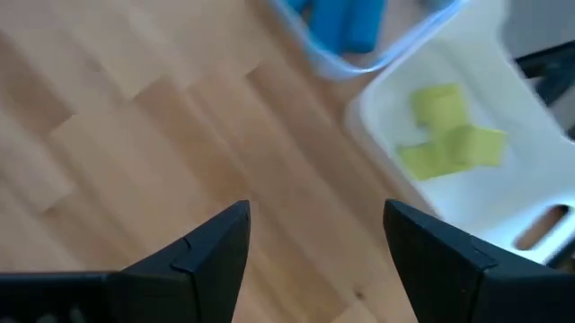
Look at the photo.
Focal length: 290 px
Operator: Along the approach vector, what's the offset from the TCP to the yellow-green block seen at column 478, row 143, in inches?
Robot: 5.2 inches
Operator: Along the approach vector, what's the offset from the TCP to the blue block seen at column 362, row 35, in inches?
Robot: 7.1 inches
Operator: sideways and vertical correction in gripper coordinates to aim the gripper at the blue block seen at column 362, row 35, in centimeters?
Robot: 5.0 centimeters right, 7.1 centimeters up
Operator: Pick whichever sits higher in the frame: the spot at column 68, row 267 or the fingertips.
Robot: The fingertips
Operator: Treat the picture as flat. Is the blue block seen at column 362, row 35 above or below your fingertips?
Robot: Above
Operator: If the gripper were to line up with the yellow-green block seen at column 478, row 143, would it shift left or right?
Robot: Right
